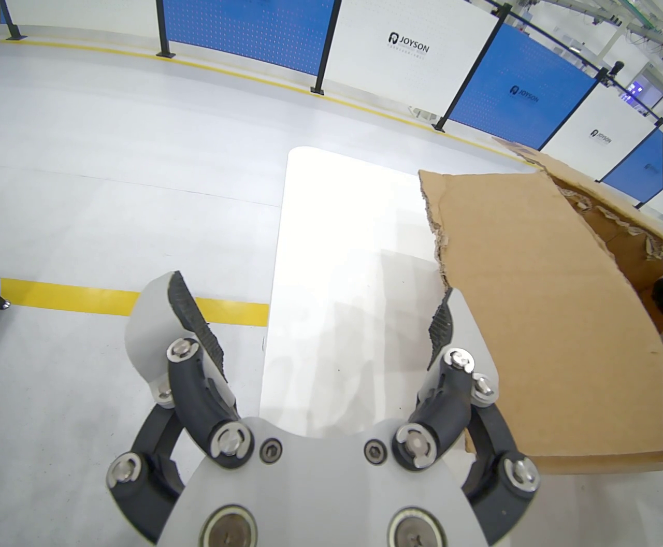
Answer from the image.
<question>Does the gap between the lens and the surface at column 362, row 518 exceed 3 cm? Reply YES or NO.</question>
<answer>YES.</answer>
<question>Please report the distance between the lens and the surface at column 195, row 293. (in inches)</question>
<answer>37 in.</answer>
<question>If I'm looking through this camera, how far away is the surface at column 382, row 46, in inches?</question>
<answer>Estimated at 85 in.</answer>
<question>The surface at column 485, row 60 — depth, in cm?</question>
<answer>Maybe 223 cm.</answer>
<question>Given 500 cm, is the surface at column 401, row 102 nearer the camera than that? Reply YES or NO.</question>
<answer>YES.</answer>
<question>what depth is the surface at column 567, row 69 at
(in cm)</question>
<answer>It's 224 cm away.</answer>
